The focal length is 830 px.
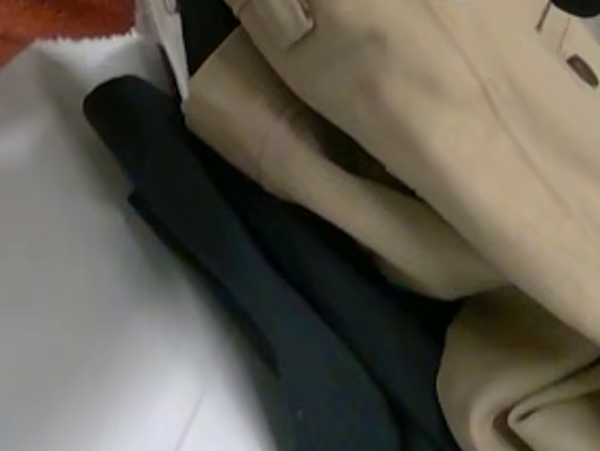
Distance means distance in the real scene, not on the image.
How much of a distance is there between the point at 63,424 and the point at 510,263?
0.410 ft

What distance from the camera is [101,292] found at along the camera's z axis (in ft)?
0.82

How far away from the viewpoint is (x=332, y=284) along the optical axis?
0.874 ft

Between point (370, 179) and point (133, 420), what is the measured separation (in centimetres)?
9.7

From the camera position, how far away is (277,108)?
240mm

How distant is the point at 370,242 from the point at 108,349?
3.30 inches

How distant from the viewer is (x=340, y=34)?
0.721 ft

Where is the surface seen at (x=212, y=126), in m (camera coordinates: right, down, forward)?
(-0.026, -0.030, 0.248)

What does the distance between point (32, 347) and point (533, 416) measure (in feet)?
0.47

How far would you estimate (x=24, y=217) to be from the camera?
0.24 metres

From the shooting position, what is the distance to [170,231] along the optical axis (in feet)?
0.92

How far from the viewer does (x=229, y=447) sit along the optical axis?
25.8 cm

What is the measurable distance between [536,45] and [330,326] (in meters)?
0.11

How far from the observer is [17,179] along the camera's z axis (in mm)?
249

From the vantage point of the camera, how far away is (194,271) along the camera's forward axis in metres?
0.29

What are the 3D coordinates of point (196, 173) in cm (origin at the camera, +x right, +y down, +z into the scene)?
(-3.4, -1.7, 26.4)

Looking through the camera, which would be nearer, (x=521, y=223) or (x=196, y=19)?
(x=521, y=223)

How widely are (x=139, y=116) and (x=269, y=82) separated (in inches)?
1.97

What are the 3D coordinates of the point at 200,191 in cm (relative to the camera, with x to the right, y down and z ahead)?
(-3.2, -1.1, 26.3)

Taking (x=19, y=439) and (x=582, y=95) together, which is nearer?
(x=19, y=439)
